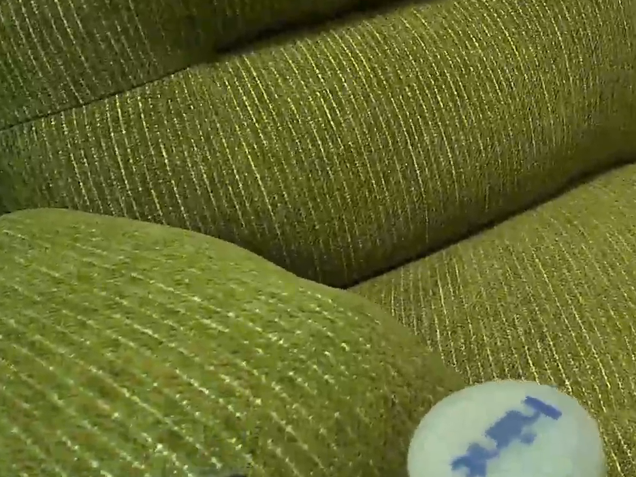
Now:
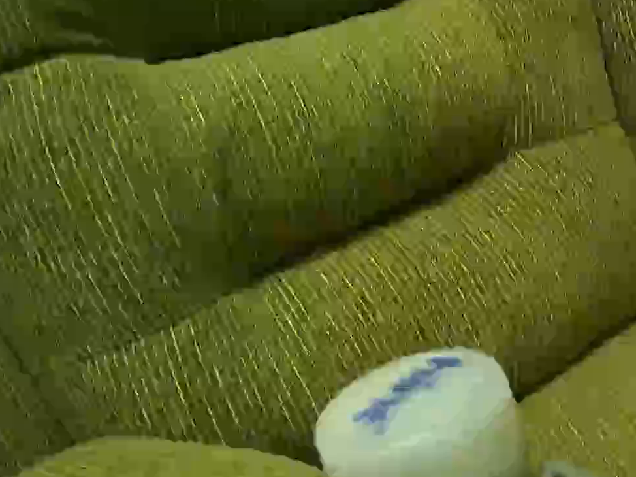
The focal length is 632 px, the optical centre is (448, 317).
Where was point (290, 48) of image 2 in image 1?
out of view
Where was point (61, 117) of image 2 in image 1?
out of view
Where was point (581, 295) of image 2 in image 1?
[569, 127]
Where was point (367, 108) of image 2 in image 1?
out of view
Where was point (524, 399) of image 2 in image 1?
[491, 228]
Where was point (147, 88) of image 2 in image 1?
out of view
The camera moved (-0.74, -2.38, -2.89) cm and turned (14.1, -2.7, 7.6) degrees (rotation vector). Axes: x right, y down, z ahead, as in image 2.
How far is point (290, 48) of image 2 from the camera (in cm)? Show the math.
In image 1: out of view, so can't triangulate
Estimated depth ≈ 55.8 cm
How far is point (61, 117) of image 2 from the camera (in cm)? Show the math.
In image 1: out of view, so can't triangulate
Estimated depth ≈ 44.3 cm
